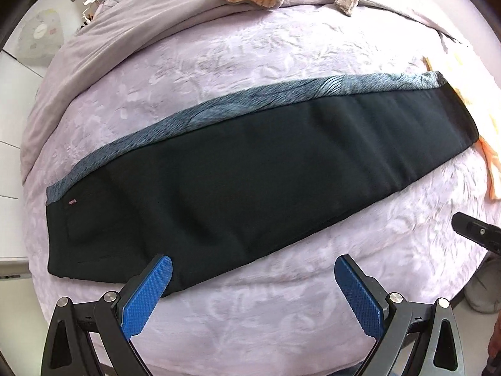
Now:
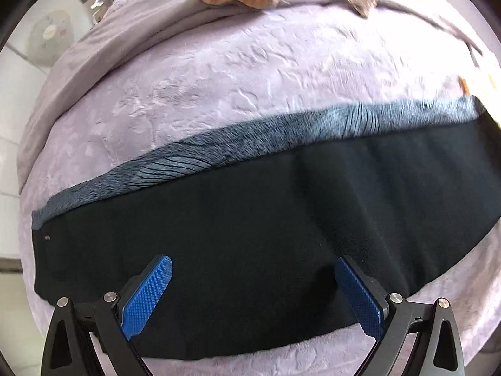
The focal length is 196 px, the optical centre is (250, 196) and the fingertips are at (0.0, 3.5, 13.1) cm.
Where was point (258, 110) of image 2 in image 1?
[281, 78]
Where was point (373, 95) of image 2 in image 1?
[356, 70]
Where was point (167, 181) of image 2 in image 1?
[224, 121]
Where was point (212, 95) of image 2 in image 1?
[246, 68]
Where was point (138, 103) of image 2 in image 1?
[179, 73]
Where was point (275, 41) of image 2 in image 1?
[286, 33]
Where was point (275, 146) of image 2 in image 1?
[299, 98]
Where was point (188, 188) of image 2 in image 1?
[239, 126]
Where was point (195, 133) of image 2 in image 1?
[240, 90]
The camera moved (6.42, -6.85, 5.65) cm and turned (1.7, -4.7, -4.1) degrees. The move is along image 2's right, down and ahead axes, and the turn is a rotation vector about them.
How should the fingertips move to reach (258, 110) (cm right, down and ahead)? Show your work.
In image 1: (281, 78)
Lens distortion: too large to triangulate
Depth ≈ 16.4 cm
Right of the camera ≈ 0.8 cm
Down from the camera ≈ -7.8 cm
Offset = (right, down, depth) − fingertips = (0.8, -7.8, 16.4) − (0.0, 3.5, 13.1) = (0.8, -11.3, 3.3) cm
Between the fingers? no
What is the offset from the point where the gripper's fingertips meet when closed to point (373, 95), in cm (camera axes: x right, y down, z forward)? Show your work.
In image 1: (356, 70)
Lens distortion: too large to triangulate
Depth ≈ 14.5 cm
Right of the camera ≈ 12.2 cm
Down from the camera ≈ -10.0 cm
Offset = (right, down, depth) − fingertips = (12.2, -10.0, 14.5) − (0.0, 3.5, 13.1) = (12.2, -13.5, 1.4) cm
Between the fingers? no
